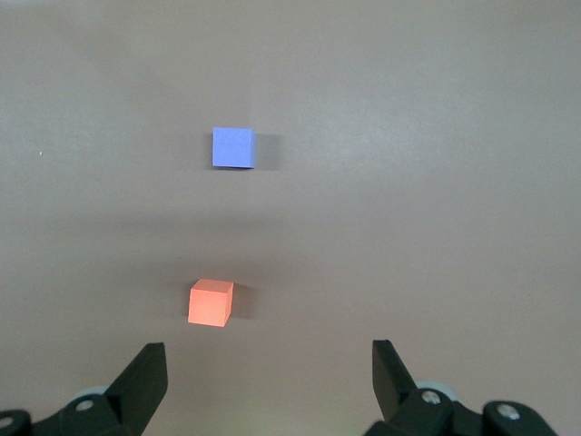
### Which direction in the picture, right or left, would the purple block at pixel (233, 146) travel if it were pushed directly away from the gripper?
left

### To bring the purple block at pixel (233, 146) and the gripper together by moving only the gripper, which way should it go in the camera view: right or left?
left

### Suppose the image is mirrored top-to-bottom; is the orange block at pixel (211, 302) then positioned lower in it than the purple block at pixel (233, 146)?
no

